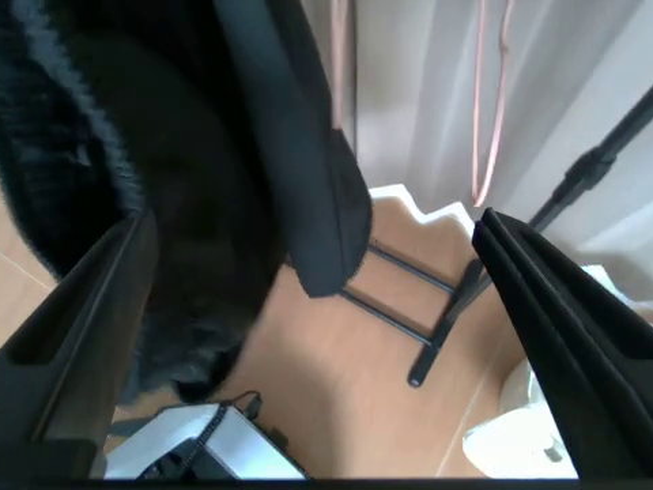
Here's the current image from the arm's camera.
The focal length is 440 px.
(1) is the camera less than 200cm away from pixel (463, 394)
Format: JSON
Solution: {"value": true}
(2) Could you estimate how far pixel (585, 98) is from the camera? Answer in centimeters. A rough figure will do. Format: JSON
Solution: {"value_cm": 75}
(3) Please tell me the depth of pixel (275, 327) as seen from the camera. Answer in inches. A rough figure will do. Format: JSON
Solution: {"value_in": 51}
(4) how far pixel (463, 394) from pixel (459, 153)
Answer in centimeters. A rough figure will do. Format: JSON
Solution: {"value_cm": 63}
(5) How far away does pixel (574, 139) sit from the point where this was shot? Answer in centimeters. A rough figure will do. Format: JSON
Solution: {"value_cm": 86}
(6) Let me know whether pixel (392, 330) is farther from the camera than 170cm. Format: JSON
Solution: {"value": false}
